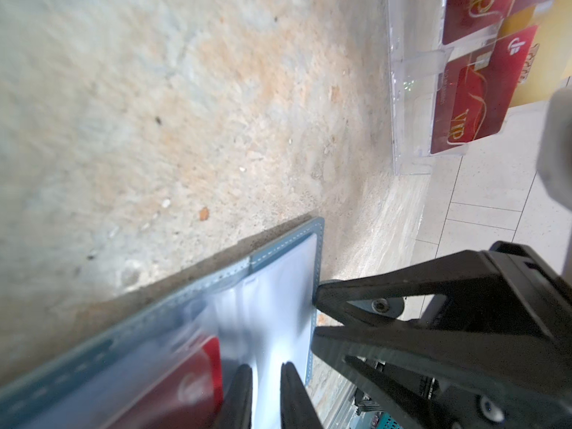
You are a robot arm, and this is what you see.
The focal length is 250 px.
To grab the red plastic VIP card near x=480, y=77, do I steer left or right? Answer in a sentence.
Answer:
Relative to the end effector, the red plastic VIP card near x=480, y=77 falls on the right.
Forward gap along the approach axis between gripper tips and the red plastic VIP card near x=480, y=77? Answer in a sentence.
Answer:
The red plastic VIP card near x=480, y=77 lies ahead of the gripper tips, along the gripper axis, by 14.8 cm.
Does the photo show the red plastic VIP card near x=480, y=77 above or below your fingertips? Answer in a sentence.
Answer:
The red plastic VIP card near x=480, y=77 appears above the fingertips in the photo.
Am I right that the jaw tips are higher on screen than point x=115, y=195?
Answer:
No.
